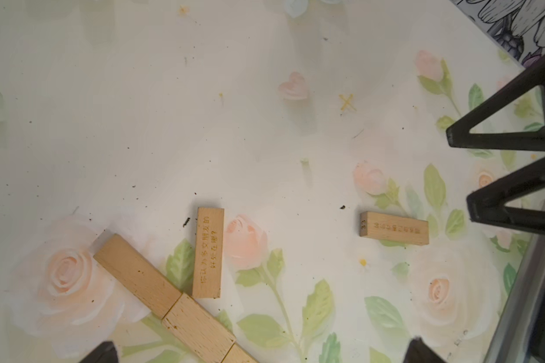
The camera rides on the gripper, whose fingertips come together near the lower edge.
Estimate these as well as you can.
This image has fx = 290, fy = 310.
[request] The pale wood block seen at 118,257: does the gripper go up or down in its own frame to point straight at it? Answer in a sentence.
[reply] It's down in the gripper's frame.
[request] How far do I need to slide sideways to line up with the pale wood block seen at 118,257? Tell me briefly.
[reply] 122 mm to the left, approximately.
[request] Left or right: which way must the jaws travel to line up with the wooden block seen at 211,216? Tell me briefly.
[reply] Going by the photo, left.
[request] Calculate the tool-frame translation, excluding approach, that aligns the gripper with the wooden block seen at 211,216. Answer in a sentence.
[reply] The gripper should go 49 mm to the left and 51 mm down.
